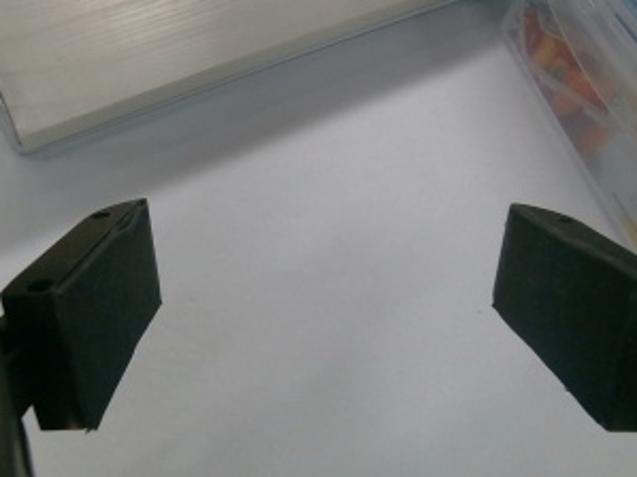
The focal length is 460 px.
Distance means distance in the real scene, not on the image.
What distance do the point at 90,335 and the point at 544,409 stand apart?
172 millimetres

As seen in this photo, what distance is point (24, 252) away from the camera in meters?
0.187

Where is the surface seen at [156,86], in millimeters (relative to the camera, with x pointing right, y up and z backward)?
(-80, 75, -224)

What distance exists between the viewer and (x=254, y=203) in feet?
0.696

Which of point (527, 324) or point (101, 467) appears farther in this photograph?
point (101, 467)

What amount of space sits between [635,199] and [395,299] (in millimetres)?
120

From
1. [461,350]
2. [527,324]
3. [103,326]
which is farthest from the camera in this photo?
[461,350]

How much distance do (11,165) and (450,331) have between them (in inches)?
8.27

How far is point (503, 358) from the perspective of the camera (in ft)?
0.625

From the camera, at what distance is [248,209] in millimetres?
210

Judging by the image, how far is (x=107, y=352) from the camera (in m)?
0.083

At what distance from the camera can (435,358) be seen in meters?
0.187

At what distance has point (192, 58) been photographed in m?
0.235

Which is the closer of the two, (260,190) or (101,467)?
(101,467)

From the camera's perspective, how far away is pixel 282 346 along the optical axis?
0.598 feet

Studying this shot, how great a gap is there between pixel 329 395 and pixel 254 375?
2.9cm

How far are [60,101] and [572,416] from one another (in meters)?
0.260

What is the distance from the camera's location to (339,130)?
0.239m

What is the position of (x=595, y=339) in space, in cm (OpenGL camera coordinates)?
(4.9, -1.8, -8.4)

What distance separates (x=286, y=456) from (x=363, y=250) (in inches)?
3.55

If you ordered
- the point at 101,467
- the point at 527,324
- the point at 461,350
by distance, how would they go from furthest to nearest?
the point at 461,350 > the point at 101,467 > the point at 527,324

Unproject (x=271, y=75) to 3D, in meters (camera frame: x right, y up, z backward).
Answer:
(-0.026, 0.089, -0.252)
